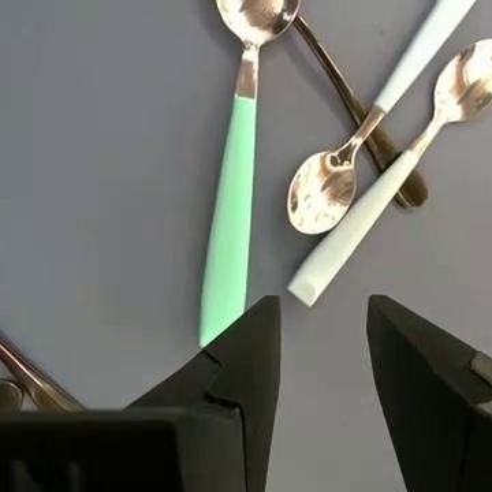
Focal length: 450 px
Is the strip of image to the left of the light-blue-handled spoon located at [391, 193] wider than the strip to its right?
=> yes
Held up as a printed transparency and seen from its reverse side, which side of the metal spoon located at [330, 185] would the teal-handled spoon located at [230, 205] be on, right or left?
=> right
Would cropping away the right half of the photo leave the light-blue-handled spoon located at [391, 193] in it?
=> no
To have a horizontal scan of the image reach the metal spoon located at [330, 185] only after the teal-handled spoon located at [230, 205], should it begin at the left or right edge?
=> left
